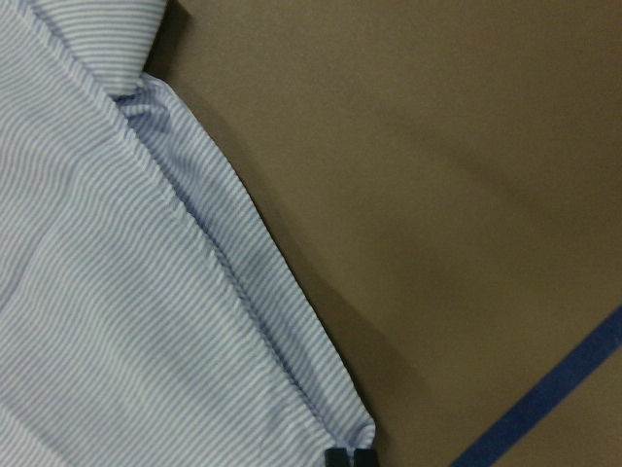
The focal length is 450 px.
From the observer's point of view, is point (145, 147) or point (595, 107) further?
point (145, 147)

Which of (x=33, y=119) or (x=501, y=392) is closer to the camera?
(x=501, y=392)

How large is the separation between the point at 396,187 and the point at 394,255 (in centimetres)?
2.5

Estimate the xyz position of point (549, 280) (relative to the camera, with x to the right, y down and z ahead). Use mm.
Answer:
(83, 17, 157)

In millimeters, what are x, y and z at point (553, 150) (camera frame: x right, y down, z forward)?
(84, -29, 157)

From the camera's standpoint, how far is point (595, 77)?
15.4 cm

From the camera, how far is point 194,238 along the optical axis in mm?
168

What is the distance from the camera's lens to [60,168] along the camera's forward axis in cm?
17.9

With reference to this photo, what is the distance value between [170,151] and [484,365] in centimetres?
14.3

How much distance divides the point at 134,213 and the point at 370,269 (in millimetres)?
92

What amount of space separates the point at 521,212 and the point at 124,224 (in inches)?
5.73

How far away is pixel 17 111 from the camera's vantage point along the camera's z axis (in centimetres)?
18.6

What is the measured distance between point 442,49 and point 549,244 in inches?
3.14

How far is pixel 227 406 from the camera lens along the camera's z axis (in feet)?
0.523

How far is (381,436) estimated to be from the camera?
168 mm

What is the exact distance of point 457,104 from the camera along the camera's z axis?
163mm

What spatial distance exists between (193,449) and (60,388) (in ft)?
0.203

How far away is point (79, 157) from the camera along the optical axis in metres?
0.178

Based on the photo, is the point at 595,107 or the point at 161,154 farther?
the point at 161,154

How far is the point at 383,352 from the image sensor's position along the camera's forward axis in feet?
0.551

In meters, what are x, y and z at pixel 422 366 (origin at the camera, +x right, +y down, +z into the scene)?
(0.040, 0.049, 0.165)
